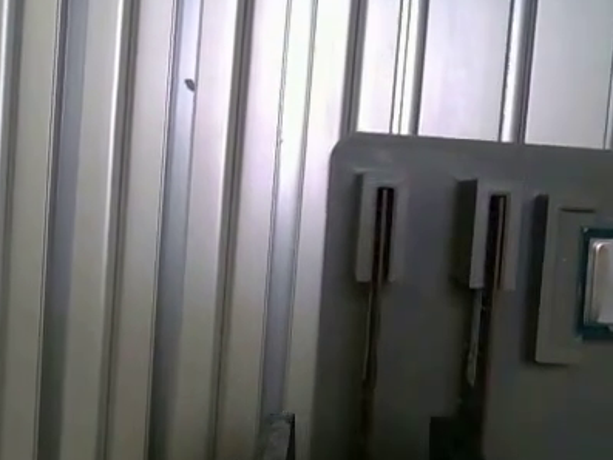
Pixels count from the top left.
distance camera the gray tray seen at (598, 456) Answer: The gray tray seen at (598, 456) sits about 21.5 centimeters away.
Camera-to-spot at (585, 355) range? Answer: The camera is 21.4 centimeters from the spot at (585, 355).
how far away is the spot at (173, 425) from the camera in this shot Answer: That's 22.1 centimeters.
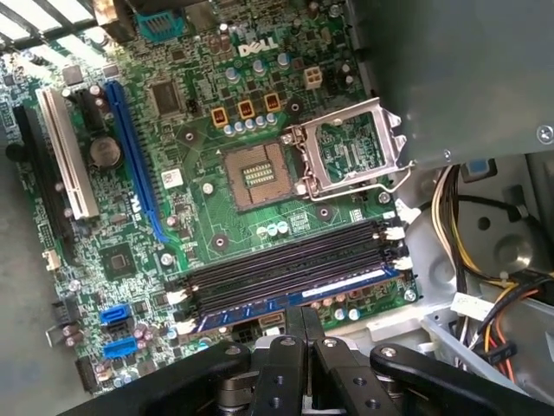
distance camera the green motherboard seen at (200, 130) Answer: The green motherboard seen at (200, 130) sits about 23.4 centimeters away.
Camera-to-spot at (235, 228) range? Answer: The camera is 23.8 centimeters from the spot at (235, 228).
how far away is the ram seen at (294, 297) from the camera in this shot Answer: That's 22.0 centimeters.
